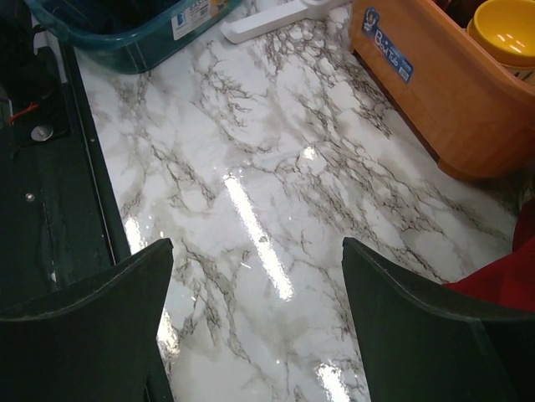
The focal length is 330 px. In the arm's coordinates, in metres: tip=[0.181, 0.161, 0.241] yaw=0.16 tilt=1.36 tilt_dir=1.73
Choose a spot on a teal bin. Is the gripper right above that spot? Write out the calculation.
Teal bin: pixel (132, 52)
Spot straight below the gripper: (262, 323)
Gap right in the image ≈ -0.187 m
Gap up in the image ≈ 0.364 m
Image right, in the arm's axes = (cos(yaw), sin(yaw)) = (cos(0.16), sin(0.16)) = (0.987, 0.159)
Image up, in the arm's axes = (-sin(yaw), cos(yaw)) = (-0.159, 0.987)
Move = gap right × image right + gap up × image up = -0.187 × (0.987, 0.159) + 0.364 × (-0.159, 0.987) = (-0.242, 0.330) m
Goal = tip + move = (0.181, 0.161) + (-0.242, 0.330) = (-0.061, 0.491) m
Distance to move = √((-0.242)² + 0.330²) = 0.409 m
Lined up (within 0.02 m)? 0.409 ≥ 0.02, so no
